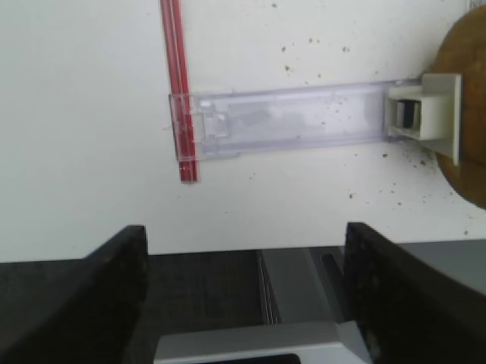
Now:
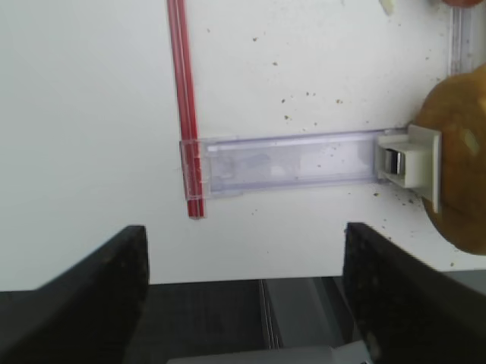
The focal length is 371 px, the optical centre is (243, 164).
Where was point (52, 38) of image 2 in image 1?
out of view
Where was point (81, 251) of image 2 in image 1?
[64, 218]
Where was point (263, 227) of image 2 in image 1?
[262, 191]
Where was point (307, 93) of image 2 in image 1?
[311, 40]
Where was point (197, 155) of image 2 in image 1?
[189, 112]
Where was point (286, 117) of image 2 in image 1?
[287, 68]
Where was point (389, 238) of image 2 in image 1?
[399, 205]
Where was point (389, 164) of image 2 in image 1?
[402, 118]
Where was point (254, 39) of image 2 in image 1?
out of view
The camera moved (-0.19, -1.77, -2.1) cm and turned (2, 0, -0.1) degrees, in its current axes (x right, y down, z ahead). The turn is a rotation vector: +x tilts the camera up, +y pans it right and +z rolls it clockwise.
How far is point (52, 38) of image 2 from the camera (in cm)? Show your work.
Match in image 1: out of view, so can't triangulate
Depth by eye ≈ 22.5 cm
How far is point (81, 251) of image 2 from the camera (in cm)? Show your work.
Match in image 1: (64, 218)
Lens distortion: small
Corrected for the turn = (64, 218) rotated by (-2, 0, 0.1) degrees = (63, 231)
Parallax in y = 231 − 251 = -20 px
Pixels from centre = 231 − 164 = 67 px
Depth = (focal length × move down − pixels from centre × move ahead) ÷ parallax = (371 × (-1.77) − 67 × (-2.1)) ÷ (-20) = (-656.67 − (-140.7)) ÷ (-20) = -515.97 ÷ (-20) = 25.8 cm
